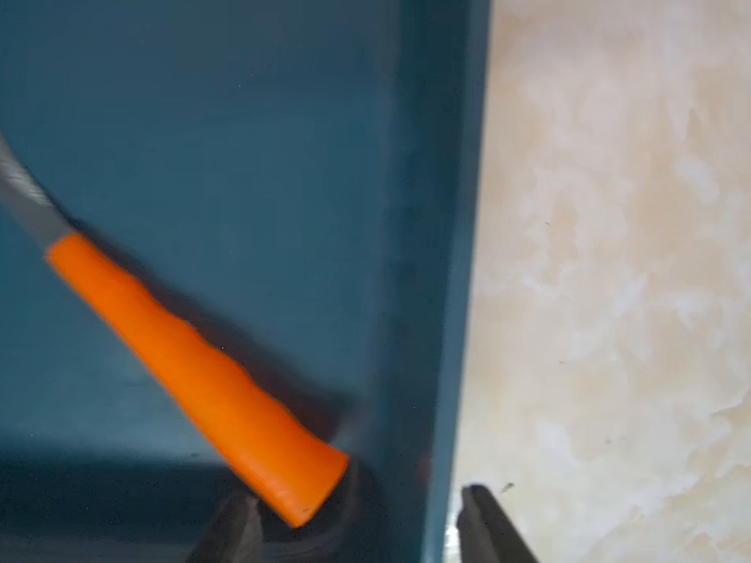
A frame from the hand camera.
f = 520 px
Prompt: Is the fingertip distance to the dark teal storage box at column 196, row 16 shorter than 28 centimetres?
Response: yes

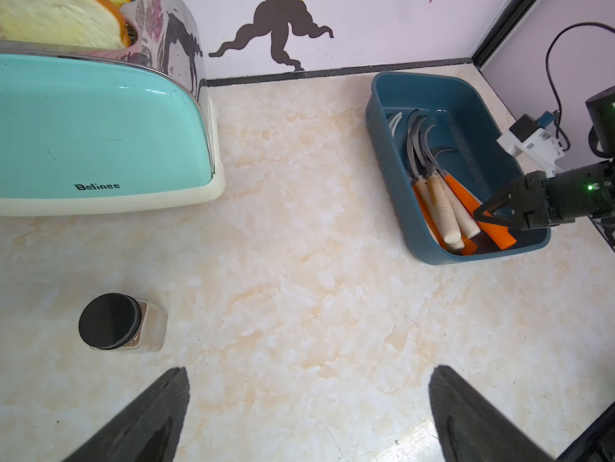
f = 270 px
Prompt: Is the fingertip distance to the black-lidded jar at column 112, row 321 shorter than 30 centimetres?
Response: yes

